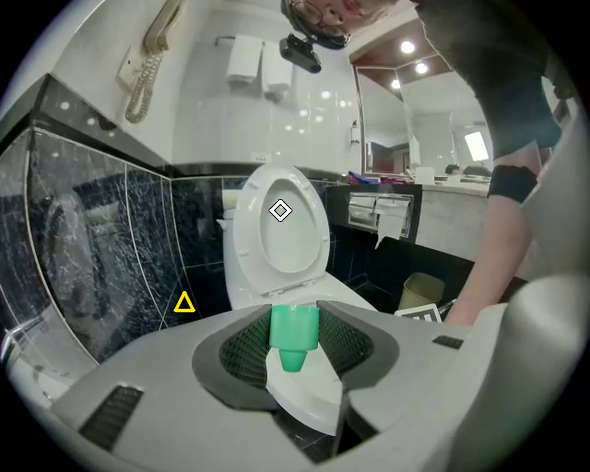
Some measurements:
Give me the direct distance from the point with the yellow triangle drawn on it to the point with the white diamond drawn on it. ~554 mm
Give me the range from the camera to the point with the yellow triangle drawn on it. ~466 mm
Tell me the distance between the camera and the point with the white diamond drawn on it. ~499 mm
